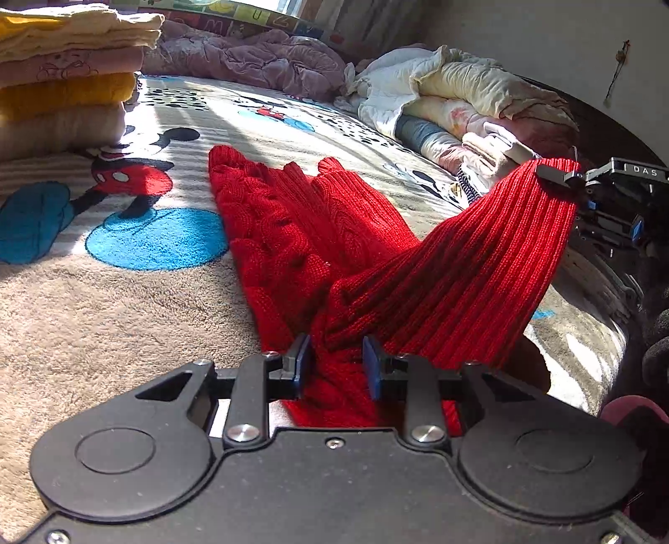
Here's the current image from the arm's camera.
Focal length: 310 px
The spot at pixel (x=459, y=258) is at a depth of 7.1 inches.
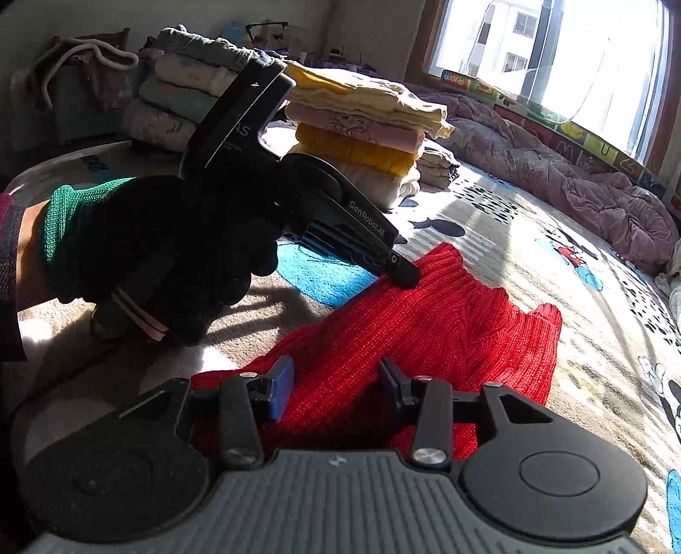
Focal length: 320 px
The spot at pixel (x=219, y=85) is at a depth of 16.3 inches.
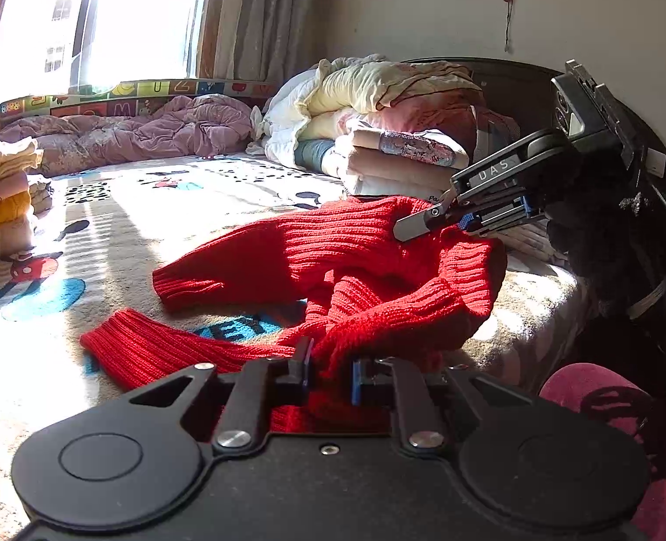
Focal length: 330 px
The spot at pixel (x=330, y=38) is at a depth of 68.7 inches.
